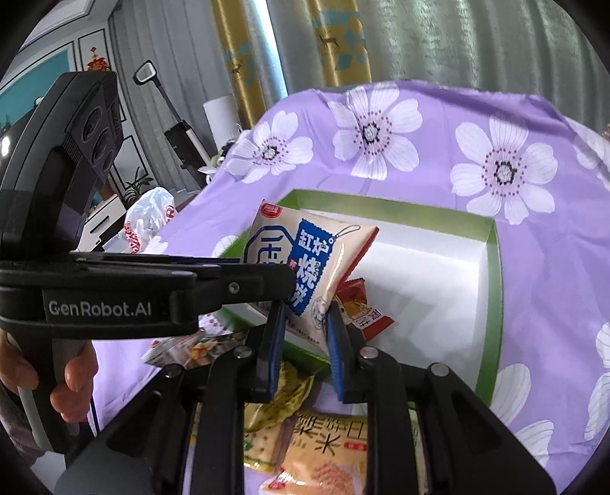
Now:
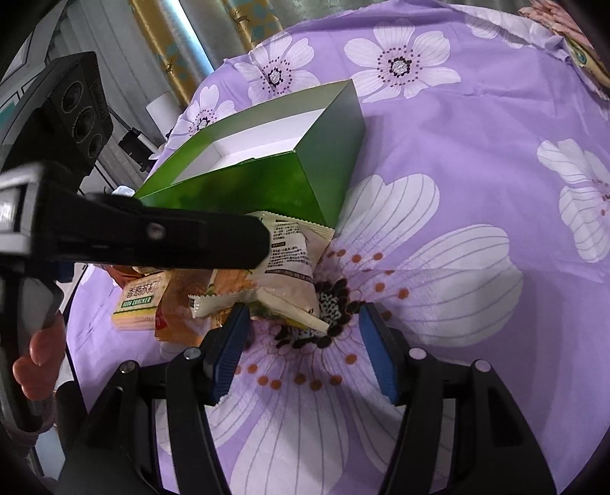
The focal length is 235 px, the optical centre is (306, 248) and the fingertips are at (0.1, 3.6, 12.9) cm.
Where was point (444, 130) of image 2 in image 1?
[544, 301]
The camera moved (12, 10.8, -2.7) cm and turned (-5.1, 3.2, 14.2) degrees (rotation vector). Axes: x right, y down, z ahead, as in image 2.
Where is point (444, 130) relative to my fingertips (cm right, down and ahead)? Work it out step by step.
In image 1: (544, 301)
Lens distortion: too large to triangulate
Depth by eye ≈ 19.8 cm
Right of the camera ≈ 15.1 cm
Down from the camera ≈ -12.9 cm
From the fingertips = (right, down, depth) − fingertips = (15.1, -12.9, 19.8) − (0.1, 3.6, 12.9) = (15.0, -16.5, 6.9) cm
Between the fingers? no
